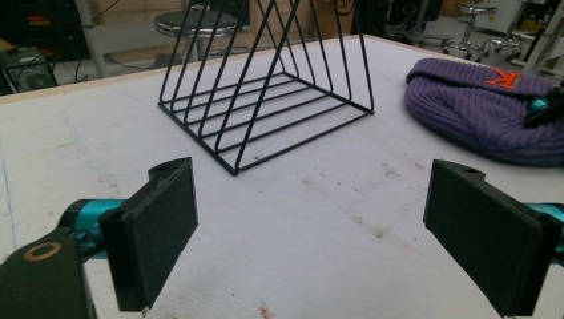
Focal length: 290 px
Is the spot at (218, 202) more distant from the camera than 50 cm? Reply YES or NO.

NO

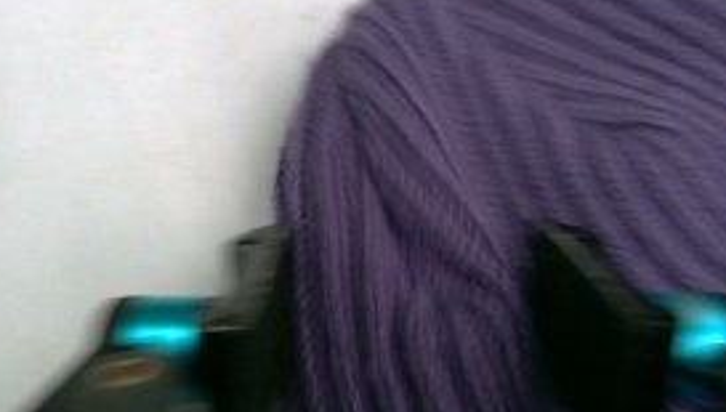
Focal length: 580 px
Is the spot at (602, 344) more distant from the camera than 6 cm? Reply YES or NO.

YES

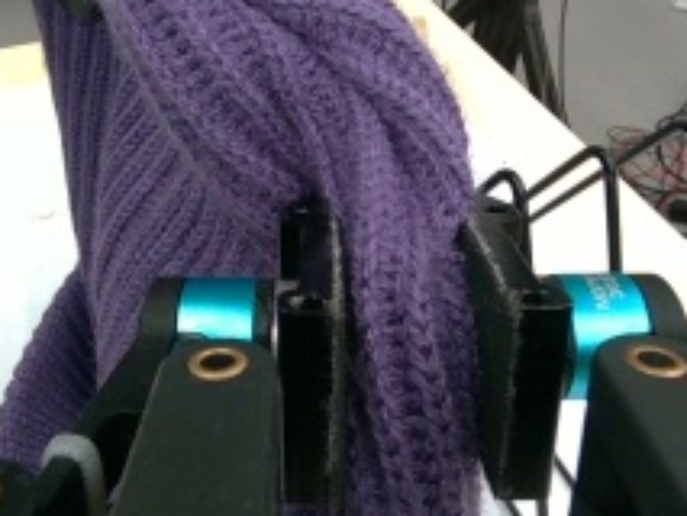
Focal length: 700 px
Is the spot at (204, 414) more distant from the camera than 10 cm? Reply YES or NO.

NO

